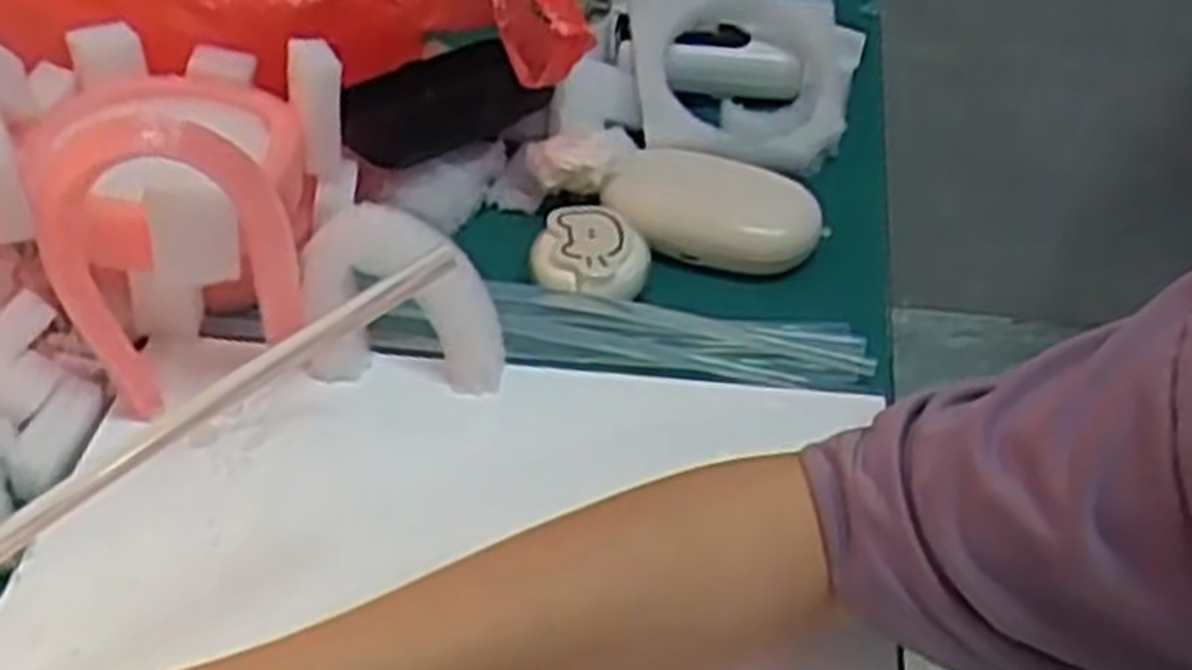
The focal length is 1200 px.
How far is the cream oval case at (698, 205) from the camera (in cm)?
53.9
